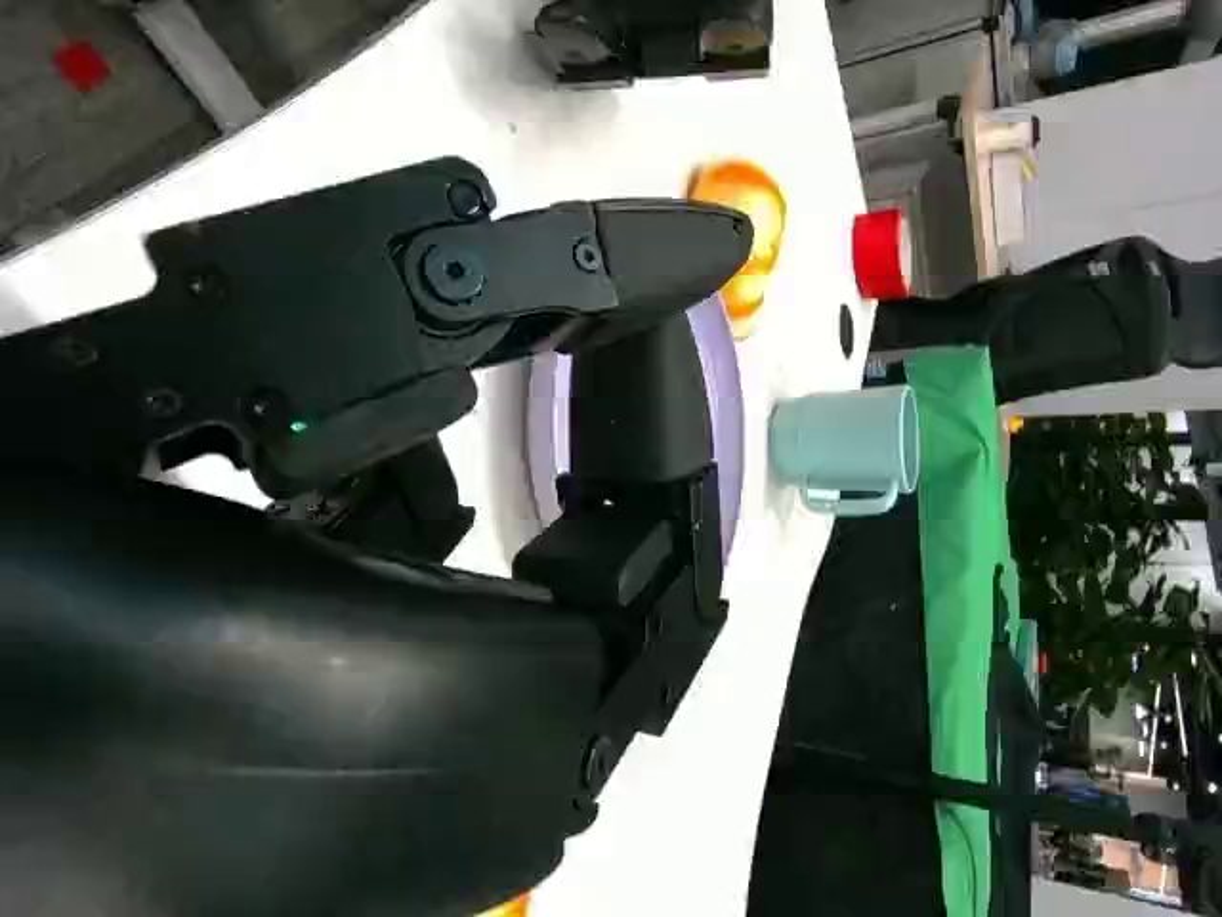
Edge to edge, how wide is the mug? Looks like 4.3 inches.
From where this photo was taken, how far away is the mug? Depth: 20.8 inches.
